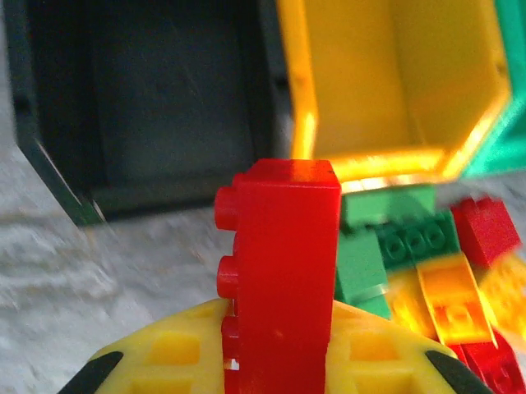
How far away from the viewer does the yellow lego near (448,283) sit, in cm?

Approximately 20.9 centimeters.

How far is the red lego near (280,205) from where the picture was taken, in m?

The camera is 0.059 meters from the red lego near (280,205).

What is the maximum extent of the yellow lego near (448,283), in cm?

around 5.9 centimeters

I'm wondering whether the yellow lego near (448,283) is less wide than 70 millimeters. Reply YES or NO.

YES

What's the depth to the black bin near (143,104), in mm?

Somewhere near 214 millimeters.

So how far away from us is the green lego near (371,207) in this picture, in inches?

Somewhere near 8.3 inches.

